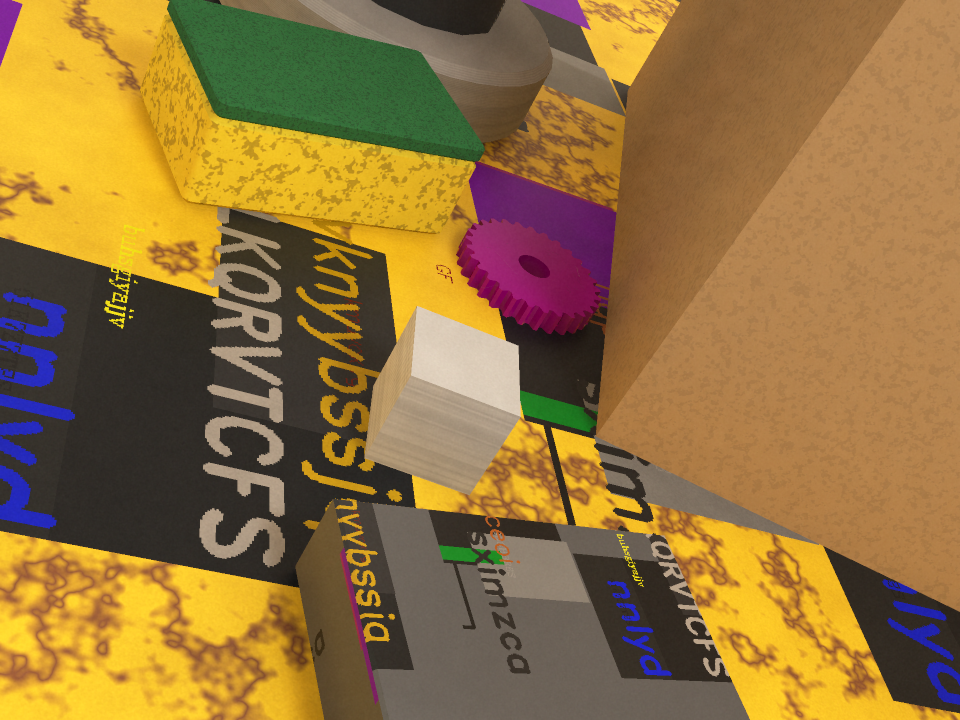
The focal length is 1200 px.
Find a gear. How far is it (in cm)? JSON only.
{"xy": [528, 276], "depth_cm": 41.4}
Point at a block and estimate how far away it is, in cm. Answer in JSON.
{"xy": [444, 402], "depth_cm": 30.7}
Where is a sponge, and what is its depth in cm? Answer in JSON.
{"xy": [304, 121], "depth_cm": 36.3}
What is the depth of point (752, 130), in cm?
36.6
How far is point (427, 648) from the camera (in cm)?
24.5
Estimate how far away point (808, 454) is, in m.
0.37
